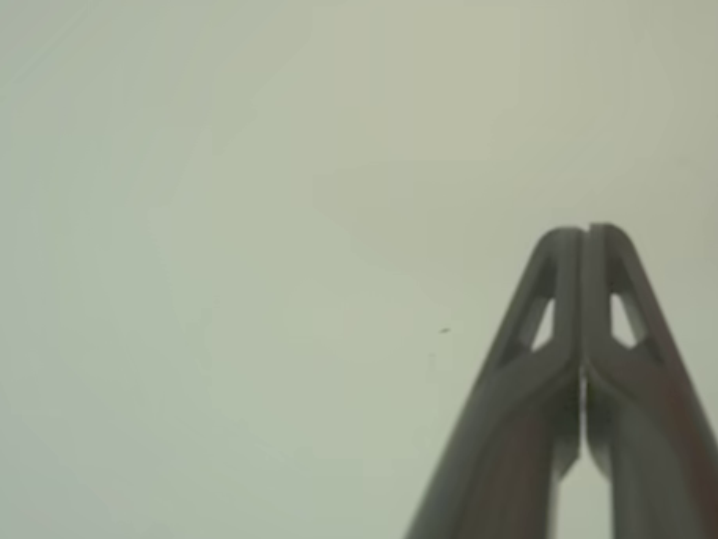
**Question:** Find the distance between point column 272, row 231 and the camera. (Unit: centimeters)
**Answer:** It's about 66.0 centimeters away.

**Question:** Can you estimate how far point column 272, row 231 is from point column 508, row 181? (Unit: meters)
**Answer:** My estimate is 0.190 meters.

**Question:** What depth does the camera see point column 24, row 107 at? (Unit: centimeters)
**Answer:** I'd say 65.3 centimeters.

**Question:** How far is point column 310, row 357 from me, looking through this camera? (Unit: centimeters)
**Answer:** 71.5 centimeters from the camera.

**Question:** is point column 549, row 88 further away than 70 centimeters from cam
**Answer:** Nope.

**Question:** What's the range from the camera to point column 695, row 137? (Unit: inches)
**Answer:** I'd say 21.0 inches.

